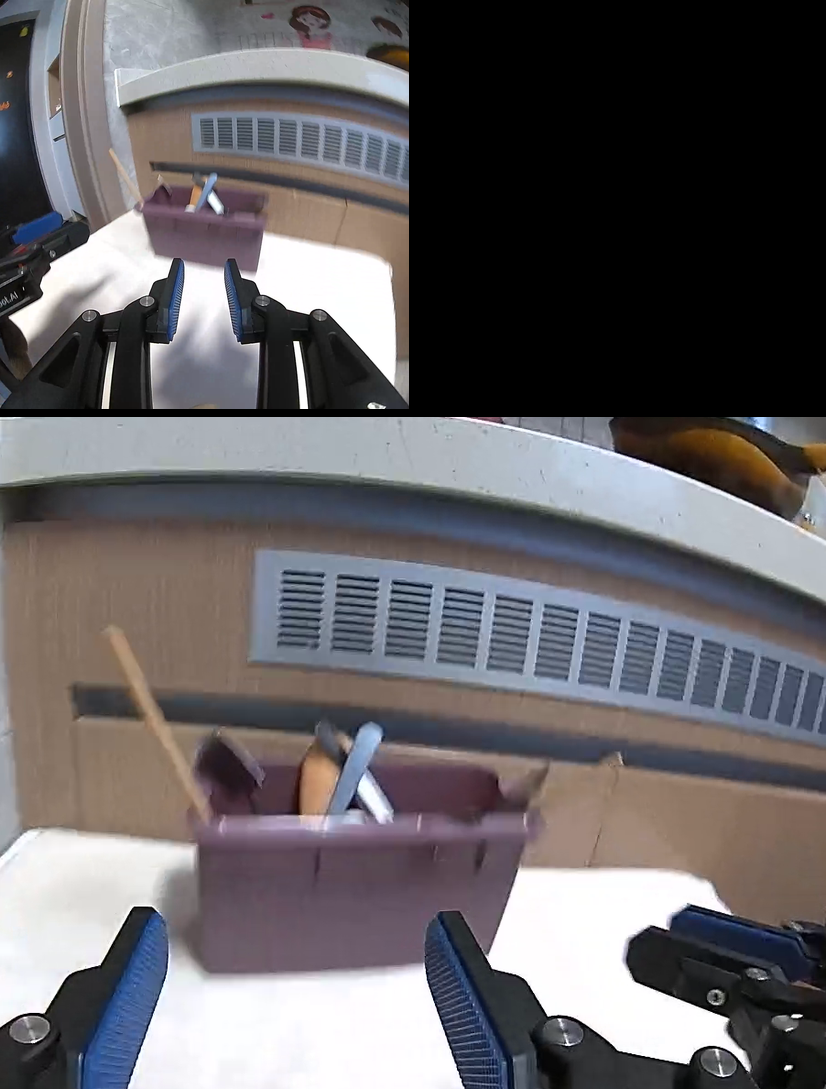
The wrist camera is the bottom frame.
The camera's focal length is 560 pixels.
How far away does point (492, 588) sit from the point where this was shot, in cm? around 38.6 cm
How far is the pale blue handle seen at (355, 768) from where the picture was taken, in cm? around 33.1 cm
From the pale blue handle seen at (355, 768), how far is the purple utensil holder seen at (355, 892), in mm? around 78 mm
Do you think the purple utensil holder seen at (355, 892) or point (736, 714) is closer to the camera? the purple utensil holder seen at (355, 892)
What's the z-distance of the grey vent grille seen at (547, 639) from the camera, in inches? around 15.9 in
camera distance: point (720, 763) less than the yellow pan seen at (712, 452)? yep
